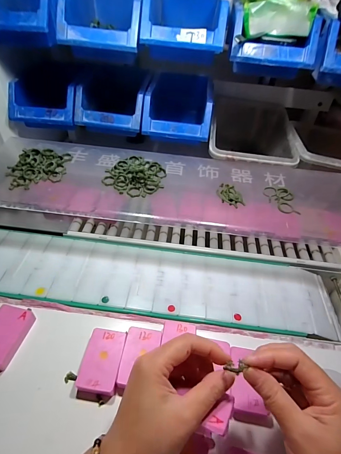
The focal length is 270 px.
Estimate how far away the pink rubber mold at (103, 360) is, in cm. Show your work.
Opposite edges: (107, 329), (92, 400)
Actual size ≈ 8.7 cm
Apparent size = √((107 − 92)² + (400 − 329)²) = 73 px
Distance = focal length × actual size / apparent size = 270 × 8.7 / 73 = 32.2 cm
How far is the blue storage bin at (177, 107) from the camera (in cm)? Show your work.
Opposite edges: (143, 107), (212, 107)
Actual size ≈ 14.0 cm
Apparent size = 212 − 143 = 69 px
Distance = focal length × actual size / apparent size = 270 × 14.0 / 69 = 54.8 cm
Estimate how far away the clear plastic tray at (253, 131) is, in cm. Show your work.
Opposite edges: (208, 143), (299, 155)
Actual size ≈ 19.5 cm
Apparent size = √((299 − 208)² + (155 − 143)²) = 92 px
Distance = focal length × actual size / apparent size = 270 × 19.5 / 92 = 57.2 cm
